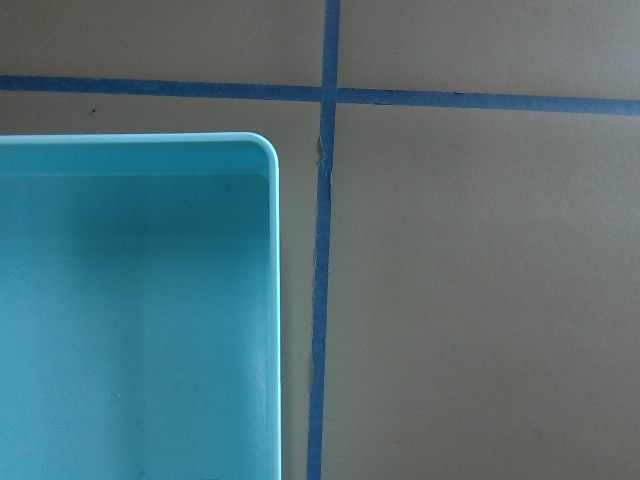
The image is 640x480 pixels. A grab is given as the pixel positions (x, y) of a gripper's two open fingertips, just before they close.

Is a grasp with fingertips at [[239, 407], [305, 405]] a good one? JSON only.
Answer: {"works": false, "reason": "slips"}

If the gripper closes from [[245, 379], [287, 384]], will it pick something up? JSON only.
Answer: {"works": false, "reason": "off_balance"}

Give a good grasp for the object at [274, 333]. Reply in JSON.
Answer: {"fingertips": [[255, 304], [296, 304]]}

